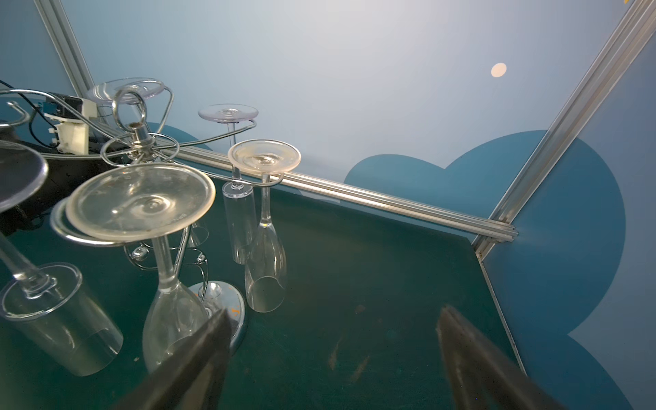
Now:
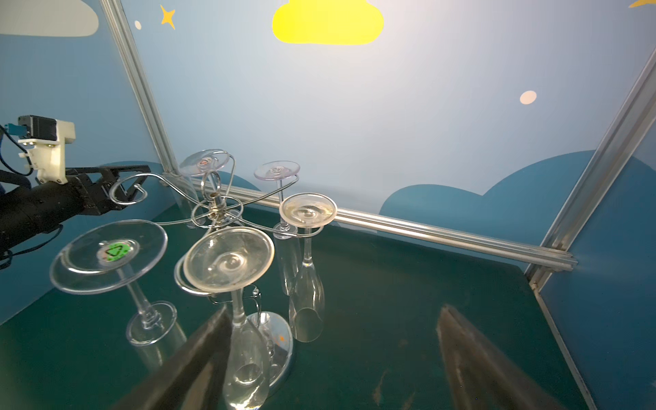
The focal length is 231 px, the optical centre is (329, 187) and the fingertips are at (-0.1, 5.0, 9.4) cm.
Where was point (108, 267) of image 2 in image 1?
out of view
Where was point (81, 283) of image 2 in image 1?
out of view
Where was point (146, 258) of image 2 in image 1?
[6, 190]
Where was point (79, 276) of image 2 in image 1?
out of view
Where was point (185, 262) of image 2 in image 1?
[71, 200]
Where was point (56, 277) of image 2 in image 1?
out of view
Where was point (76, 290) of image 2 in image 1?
out of view
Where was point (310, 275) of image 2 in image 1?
[269, 239]
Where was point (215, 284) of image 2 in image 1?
[118, 230]
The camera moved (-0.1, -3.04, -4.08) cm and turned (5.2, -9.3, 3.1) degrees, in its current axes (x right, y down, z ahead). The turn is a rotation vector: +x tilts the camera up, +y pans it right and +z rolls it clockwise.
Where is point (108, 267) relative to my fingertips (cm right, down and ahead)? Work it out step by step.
In image 1: out of view, so can't triangulate
Depth ≈ 18.1 cm
Right of the camera ≈ -17.3 cm
Down from the camera ≈ 5.9 cm
Offset = (right, down, depth) - fingertips = (-17.3, 5.9, 18.1) - (-0.1, 5.0, 9.4) = (-17.2, 0.9, 8.7) cm
Between the fingers? no
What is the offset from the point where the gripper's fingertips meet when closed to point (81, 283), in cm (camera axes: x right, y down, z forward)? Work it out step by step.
In image 1: out of view, so can't triangulate
Depth ≈ 16.7 cm
Right of the camera ≈ -18.0 cm
Down from the camera ≈ 6.5 cm
Offset = (right, down, depth) - fingertips = (-18.0, 6.5, 16.7) - (-0.1, 5.0, 9.4) = (-17.9, 1.5, 7.3) cm
Between the fingers? no
